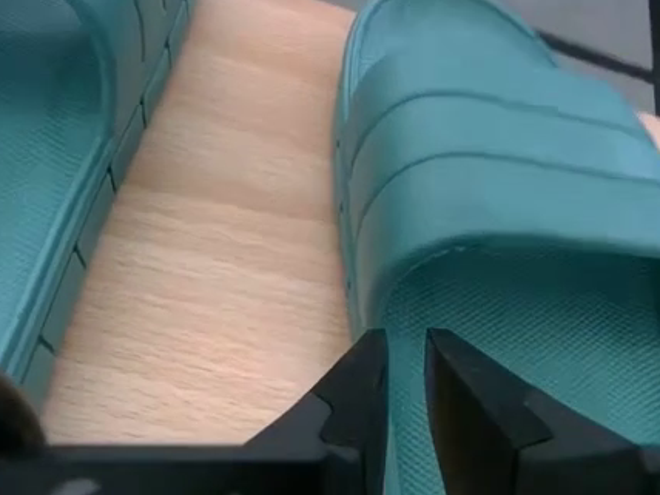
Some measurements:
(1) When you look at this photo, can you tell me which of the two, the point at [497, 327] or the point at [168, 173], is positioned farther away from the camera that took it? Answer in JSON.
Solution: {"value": "point at [168, 173]"}
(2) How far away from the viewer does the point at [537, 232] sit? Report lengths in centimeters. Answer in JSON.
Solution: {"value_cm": 11.1}
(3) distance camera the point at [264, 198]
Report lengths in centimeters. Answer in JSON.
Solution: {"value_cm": 17.4}
